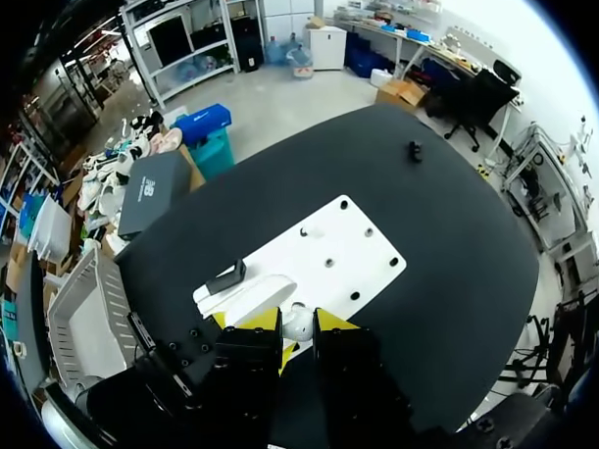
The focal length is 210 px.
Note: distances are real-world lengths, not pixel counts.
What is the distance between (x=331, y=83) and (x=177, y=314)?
252.3 centimetres

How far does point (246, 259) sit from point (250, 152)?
1.39m

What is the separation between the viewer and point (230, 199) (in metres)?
0.36

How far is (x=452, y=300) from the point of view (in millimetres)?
262

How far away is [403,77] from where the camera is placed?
175.5 centimetres

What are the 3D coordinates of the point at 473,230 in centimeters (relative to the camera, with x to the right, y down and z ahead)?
(35.5, 0.9, 31.4)

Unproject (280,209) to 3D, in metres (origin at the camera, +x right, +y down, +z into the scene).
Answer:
(-0.031, -0.026, 0.345)

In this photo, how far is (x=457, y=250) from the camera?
0.30m

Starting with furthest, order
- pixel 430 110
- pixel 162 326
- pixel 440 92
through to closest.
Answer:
pixel 430 110
pixel 440 92
pixel 162 326

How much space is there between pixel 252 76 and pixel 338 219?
276.6 centimetres

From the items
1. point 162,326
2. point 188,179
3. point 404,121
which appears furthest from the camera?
point 188,179

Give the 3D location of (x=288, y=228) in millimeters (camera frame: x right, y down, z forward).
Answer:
(-17, 7, 328)

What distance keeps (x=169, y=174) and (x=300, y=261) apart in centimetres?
56.2

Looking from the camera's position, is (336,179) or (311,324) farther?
(336,179)

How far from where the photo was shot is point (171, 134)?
774 millimetres

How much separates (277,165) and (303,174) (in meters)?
0.06

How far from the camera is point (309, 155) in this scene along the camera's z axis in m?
0.40

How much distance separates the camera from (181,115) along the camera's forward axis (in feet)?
3.62

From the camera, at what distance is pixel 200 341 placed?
0.357 ft

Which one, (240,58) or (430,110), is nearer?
(430,110)

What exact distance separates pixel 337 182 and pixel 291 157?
0.11m

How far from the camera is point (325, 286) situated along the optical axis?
278 millimetres

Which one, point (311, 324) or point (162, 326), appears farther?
point (162, 326)
